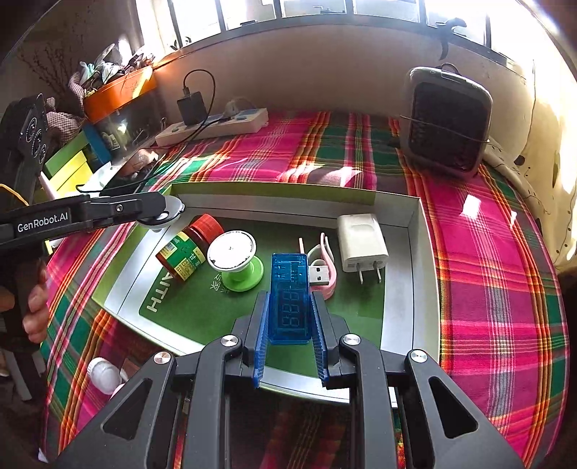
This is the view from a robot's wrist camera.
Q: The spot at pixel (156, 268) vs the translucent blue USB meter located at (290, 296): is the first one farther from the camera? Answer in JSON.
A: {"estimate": true}
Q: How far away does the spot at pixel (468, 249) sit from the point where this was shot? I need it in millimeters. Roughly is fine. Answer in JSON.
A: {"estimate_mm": 155}
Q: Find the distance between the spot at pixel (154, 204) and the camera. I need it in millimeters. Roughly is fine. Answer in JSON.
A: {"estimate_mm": 138}
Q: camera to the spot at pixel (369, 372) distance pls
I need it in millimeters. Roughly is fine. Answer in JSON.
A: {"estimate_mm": 60}
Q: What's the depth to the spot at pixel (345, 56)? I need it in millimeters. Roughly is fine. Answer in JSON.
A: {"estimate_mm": 297}
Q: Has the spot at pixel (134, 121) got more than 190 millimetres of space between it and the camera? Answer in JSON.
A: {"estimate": true}
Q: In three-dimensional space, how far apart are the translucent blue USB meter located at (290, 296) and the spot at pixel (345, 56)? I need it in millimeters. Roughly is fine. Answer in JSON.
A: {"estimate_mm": 432}
